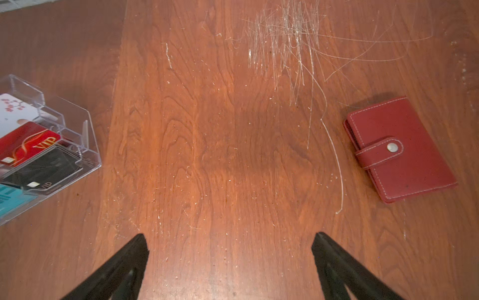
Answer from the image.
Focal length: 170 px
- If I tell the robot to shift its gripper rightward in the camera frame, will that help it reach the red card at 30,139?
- no
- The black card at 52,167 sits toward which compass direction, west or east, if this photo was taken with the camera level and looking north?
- west
